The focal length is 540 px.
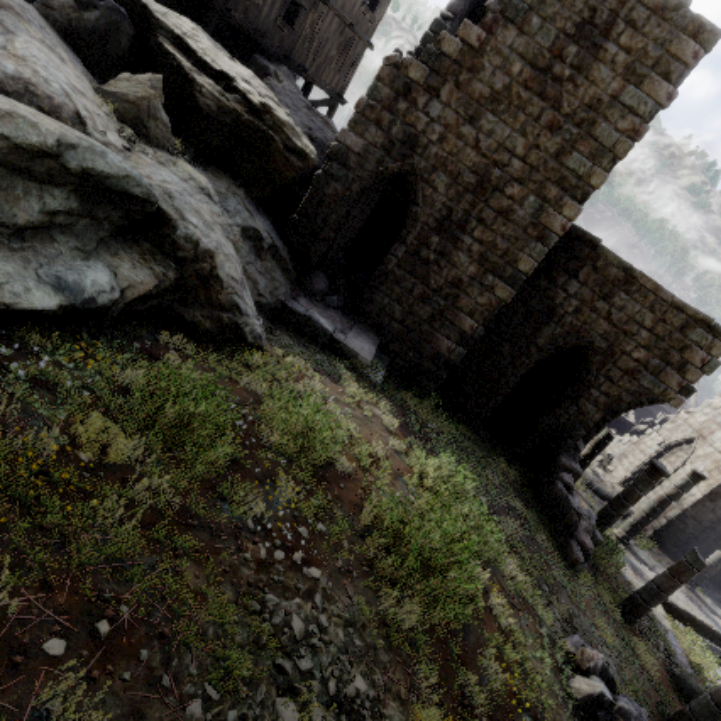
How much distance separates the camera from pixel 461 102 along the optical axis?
13.6 m

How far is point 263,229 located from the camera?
42.4 feet

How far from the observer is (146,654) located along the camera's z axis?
12.1 ft

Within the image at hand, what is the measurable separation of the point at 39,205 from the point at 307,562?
5.59m

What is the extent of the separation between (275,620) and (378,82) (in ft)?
41.9

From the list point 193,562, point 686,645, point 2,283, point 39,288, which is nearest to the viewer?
point 193,562

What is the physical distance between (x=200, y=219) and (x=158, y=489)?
6.02 metres

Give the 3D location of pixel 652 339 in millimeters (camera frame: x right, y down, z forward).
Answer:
(8030, -534, 15609)

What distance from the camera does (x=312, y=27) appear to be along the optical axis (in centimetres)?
2526

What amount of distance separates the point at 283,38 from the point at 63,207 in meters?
21.1

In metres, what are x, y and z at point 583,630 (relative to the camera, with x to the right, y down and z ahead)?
(4.59, 5.64, 11.24)

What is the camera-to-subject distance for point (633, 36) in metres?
12.8

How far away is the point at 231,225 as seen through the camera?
11741 mm

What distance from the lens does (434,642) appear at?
6.48 meters

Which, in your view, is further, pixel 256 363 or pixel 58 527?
pixel 256 363

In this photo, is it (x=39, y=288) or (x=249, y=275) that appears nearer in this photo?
(x=39, y=288)

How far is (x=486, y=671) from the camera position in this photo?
7.00 m

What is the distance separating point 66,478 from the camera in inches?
179

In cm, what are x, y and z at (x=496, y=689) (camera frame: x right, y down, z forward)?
(173, 423, 681)

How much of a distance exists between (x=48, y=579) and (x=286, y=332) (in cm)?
930

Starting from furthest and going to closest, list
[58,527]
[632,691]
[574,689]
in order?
[632,691], [574,689], [58,527]

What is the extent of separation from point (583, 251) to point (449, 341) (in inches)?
168

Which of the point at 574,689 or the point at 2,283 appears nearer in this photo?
the point at 2,283
